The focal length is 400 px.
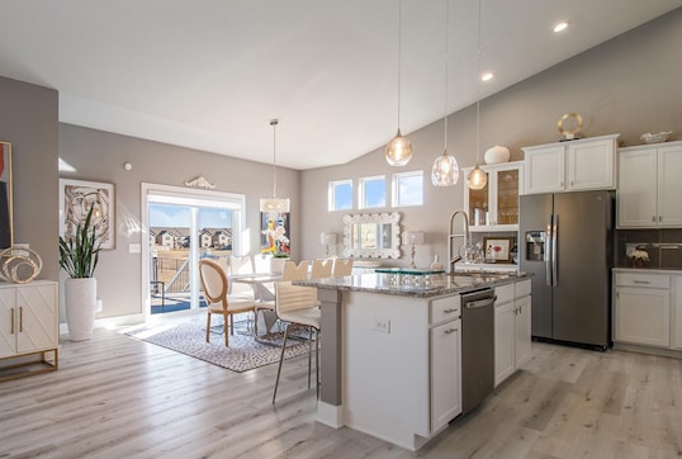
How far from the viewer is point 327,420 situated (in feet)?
8.43

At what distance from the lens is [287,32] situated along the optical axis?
379cm

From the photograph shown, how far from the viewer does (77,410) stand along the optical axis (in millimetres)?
2711

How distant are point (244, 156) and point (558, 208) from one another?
506cm

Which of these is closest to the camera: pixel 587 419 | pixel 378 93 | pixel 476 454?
pixel 476 454

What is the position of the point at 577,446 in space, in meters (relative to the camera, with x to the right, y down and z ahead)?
(1.39, 1.28, 2.39)

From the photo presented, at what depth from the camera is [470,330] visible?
269 cm

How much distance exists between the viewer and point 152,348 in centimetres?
437

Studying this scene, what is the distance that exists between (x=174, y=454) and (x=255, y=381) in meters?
1.23

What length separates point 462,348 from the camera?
8.47 ft

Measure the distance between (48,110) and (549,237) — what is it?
5.65m

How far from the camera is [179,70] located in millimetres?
4037

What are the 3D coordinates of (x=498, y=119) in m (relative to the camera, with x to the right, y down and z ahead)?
(2.26, -1.57, 5.95)

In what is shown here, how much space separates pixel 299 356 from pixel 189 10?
3370 mm

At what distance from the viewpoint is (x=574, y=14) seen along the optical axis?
14.8 feet

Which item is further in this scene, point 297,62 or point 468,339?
point 297,62

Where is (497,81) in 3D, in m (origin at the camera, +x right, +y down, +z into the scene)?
(2.13, -2.02, 5.68)

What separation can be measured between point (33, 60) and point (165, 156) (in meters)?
2.69

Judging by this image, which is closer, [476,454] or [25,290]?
[476,454]

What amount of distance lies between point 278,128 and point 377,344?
431cm

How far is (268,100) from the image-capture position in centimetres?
502

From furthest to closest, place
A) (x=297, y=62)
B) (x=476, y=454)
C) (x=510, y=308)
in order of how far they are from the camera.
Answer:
1. (x=297, y=62)
2. (x=510, y=308)
3. (x=476, y=454)
